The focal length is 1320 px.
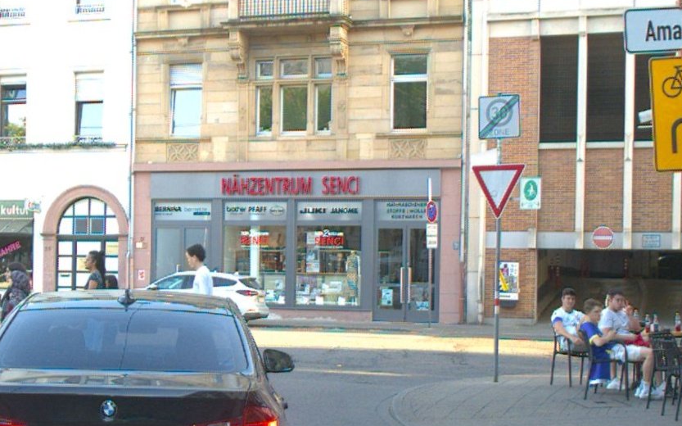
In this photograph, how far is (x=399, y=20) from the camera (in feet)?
131

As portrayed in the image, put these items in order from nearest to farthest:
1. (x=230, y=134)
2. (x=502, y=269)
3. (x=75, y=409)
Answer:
1. (x=75, y=409)
2. (x=502, y=269)
3. (x=230, y=134)

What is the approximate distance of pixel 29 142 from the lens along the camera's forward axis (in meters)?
43.3

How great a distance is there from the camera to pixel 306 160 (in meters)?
40.7

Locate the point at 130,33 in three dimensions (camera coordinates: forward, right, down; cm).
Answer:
(4252, -680, -551)

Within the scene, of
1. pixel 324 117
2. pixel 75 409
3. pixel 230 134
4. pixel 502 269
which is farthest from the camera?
pixel 324 117

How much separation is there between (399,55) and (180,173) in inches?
302

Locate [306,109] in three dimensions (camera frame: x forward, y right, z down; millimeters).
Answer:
(46830, -1222, -3480)

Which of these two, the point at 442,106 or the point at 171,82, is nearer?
the point at 442,106

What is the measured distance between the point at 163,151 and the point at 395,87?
28.9 ft

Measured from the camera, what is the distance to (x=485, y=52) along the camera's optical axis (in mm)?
39375

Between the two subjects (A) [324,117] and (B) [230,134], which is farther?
(A) [324,117]

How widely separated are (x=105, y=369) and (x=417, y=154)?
34312mm

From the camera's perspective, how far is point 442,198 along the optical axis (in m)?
39.5

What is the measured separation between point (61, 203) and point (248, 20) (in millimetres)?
8560

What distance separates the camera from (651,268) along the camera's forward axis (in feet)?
181

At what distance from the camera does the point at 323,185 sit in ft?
133

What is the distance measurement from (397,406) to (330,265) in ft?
91.9

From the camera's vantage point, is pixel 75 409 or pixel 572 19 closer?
pixel 75 409

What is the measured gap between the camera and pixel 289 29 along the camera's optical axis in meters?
40.8

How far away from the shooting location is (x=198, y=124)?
147ft

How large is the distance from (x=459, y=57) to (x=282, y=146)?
5942mm

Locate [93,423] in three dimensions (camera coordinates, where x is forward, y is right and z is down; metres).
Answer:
(5.73, -1.09, 0.88)
